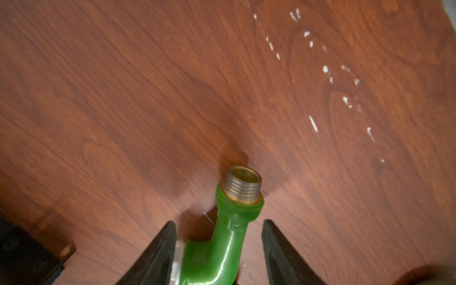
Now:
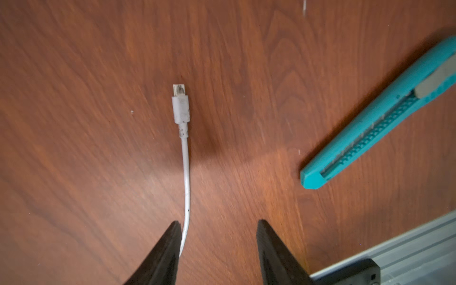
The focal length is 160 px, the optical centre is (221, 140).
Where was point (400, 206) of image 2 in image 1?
out of view
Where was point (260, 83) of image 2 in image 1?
out of view
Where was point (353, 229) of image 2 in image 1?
out of view
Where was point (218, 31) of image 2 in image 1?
out of view
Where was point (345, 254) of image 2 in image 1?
out of view
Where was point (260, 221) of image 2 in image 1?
on the gripper
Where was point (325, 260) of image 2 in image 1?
out of view
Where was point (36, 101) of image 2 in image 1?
out of view
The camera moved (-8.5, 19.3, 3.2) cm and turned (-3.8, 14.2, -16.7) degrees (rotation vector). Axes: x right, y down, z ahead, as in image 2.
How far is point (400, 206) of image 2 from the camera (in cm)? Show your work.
Same point in image 1: out of view, so can't triangulate
Depth ≈ 17.8 cm
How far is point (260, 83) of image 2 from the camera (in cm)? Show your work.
Same point in image 1: out of view, so can't triangulate
Depth ≈ 11.8 cm
